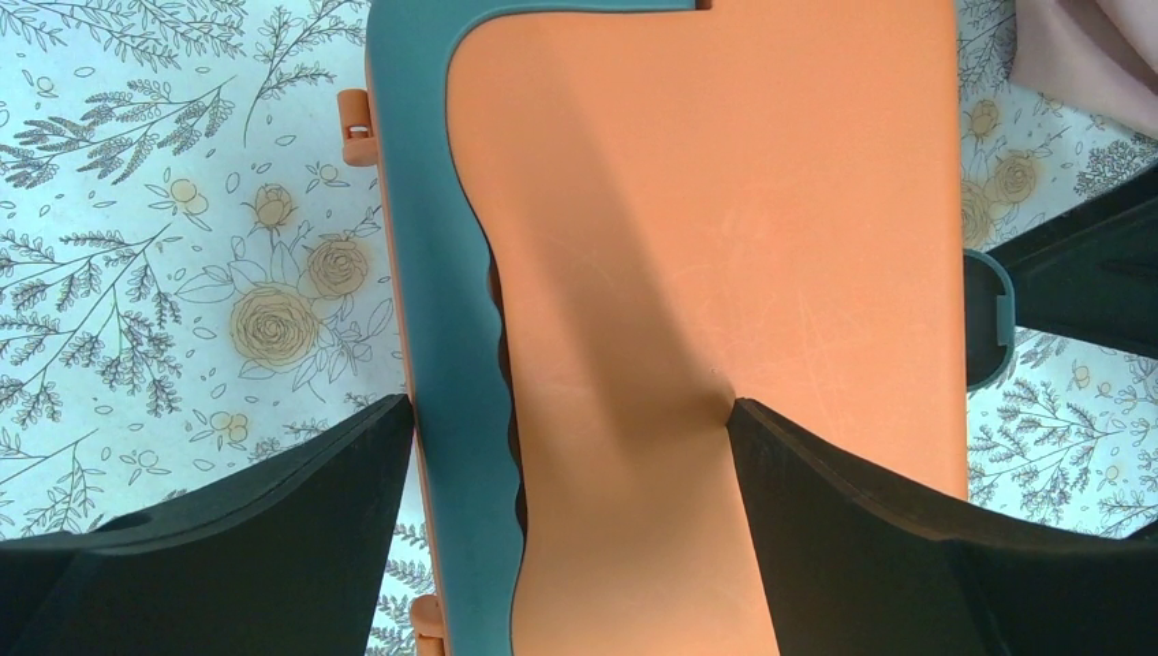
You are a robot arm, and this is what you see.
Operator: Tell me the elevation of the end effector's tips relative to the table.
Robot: I'd estimate 14.9 centimetres.
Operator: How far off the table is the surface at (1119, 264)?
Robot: Its height is 14.8 centimetres.
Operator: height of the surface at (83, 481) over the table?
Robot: It's 0.0 centimetres up.
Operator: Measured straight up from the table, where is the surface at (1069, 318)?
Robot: It's 14.0 centimetres up.
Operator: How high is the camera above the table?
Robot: It's 29.4 centimetres up.
